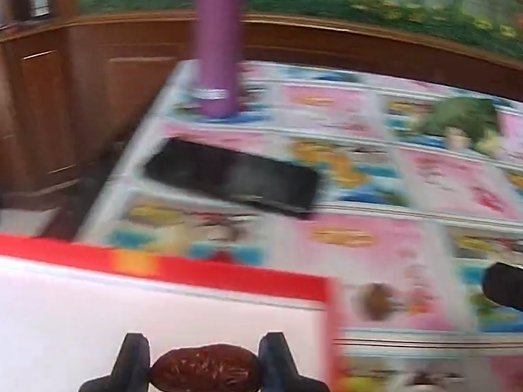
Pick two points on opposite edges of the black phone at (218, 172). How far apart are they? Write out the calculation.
Physical size ≈ 16.1 cm
Opposite edges: (152, 158), (316, 195)
Apparent size = √((316 − 152)² + (195 − 158)²) = 168 px
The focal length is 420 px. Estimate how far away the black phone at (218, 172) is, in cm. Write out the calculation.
Depth = focal length × physical size ÷ apparent size = 420 × 16.1 ÷ 168 = 40.3 cm
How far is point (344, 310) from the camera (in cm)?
27.6
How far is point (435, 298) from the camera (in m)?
0.28
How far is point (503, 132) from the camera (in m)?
0.51
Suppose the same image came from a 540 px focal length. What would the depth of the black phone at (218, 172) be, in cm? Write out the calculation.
Depth = focal length × physical size ÷ apparent size = 540 × 16.1 ÷ 168 = 51.8 cm
